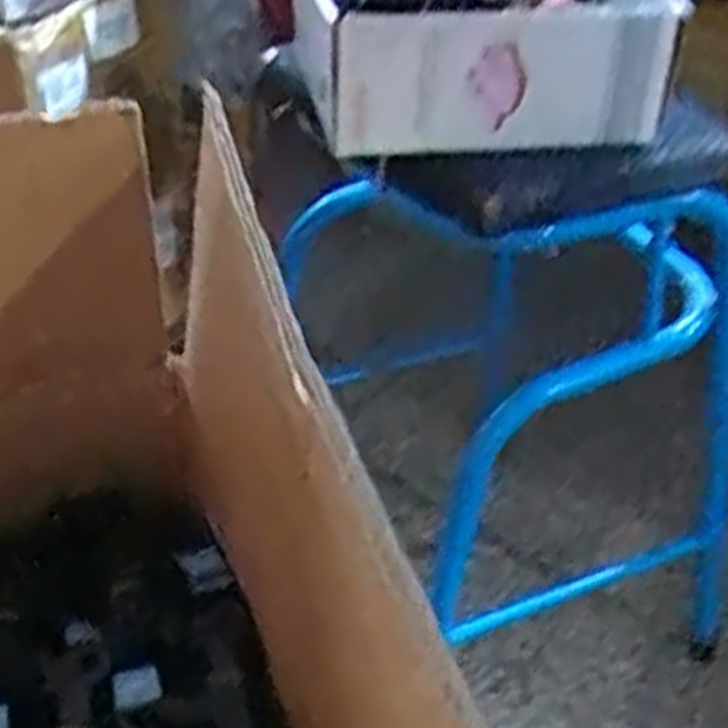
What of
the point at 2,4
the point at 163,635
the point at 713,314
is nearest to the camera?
the point at 163,635

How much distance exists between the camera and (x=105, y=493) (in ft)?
2.112

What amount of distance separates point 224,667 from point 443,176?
364mm

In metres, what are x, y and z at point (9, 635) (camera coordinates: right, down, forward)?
(-0.176, 0.135, 0.592)

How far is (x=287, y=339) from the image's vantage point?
0.407 metres

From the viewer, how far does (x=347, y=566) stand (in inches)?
14.83

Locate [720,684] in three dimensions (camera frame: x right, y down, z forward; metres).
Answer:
(0.331, 0.296, 1.106)

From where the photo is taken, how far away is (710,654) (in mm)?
1116

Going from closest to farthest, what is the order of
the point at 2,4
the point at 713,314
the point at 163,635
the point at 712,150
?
the point at 163,635
the point at 712,150
the point at 713,314
the point at 2,4

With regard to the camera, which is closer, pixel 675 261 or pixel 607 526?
pixel 675 261

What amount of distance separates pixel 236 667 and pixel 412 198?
0.359 meters

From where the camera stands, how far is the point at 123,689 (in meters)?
0.571

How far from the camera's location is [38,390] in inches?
26.02

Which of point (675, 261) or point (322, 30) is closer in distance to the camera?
point (322, 30)

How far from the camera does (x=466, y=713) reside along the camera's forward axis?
31.6 cm

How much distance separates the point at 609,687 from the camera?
3.586 ft

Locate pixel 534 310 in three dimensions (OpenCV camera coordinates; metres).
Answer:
(0.152, -0.047, 1.086)

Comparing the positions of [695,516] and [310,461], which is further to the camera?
[695,516]

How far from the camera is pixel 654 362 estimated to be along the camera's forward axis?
39.66 inches

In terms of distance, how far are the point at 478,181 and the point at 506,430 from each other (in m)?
0.258

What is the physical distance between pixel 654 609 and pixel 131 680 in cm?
68.7

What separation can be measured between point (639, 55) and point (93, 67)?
0.647 metres

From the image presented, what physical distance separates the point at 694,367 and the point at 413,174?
32.5cm
